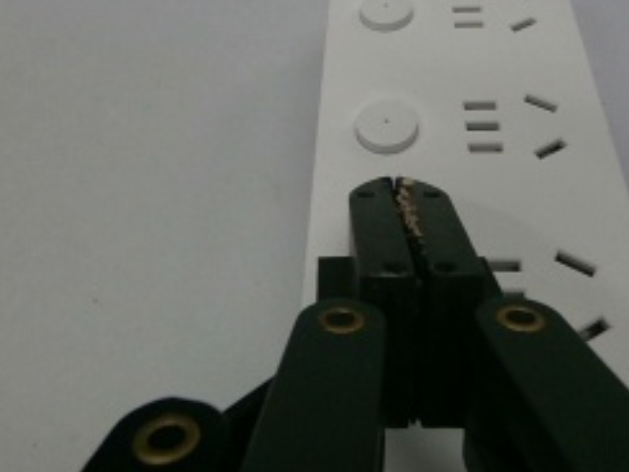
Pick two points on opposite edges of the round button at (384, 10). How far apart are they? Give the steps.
Real size ≈ 1.4 cm
Edges: (360, 10), (412, 10)
Apparent size = 412 - 360 = 52 px
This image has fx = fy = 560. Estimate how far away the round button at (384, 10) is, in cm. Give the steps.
Distance from the camera = focal length × real size / apparent size = 560 × 1.4 / 52 = 15.1 cm
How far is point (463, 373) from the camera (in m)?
0.071
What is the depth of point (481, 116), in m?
0.130
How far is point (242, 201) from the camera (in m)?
0.158
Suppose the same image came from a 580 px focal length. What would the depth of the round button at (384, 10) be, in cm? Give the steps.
Distance from the camera = focal length × real size / apparent size = 580 × 1.4 / 52 = 15.6 cm
